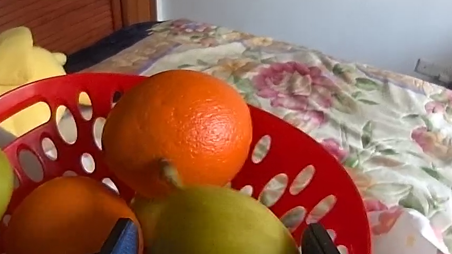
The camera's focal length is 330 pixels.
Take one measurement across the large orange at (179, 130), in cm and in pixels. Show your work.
Physical size ≈ 8.2 cm
Endpoints: (102, 145), (250, 117)
Apparent size = √((250 - 102)² + (145 - 117)²) = 151 px
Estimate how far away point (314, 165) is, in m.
0.179
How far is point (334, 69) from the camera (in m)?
1.037
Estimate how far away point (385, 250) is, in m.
0.427
